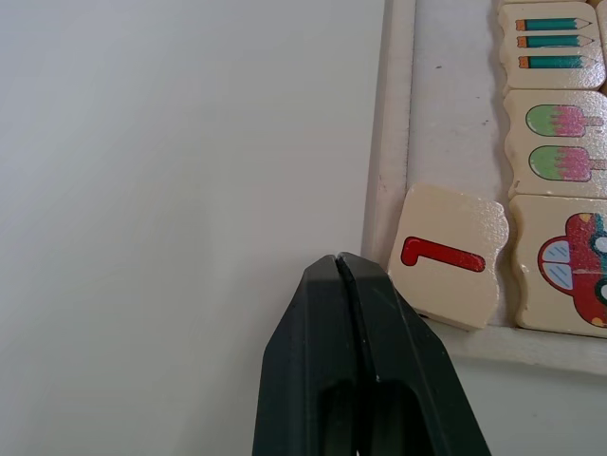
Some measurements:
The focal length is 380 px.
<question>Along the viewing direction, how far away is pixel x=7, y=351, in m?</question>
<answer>The depth is 0.107 meters.</answer>
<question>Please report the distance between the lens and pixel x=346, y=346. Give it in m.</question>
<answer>I'd say 0.064 meters.</answer>
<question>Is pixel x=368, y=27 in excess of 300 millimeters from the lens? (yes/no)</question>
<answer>No.</answer>
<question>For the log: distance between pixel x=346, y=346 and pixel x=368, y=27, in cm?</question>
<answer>I get 11.6 centimeters.</answer>
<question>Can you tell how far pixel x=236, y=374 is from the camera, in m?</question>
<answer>That's 0.095 meters.</answer>
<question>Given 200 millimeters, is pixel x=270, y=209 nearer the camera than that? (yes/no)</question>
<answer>Yes.</answer>
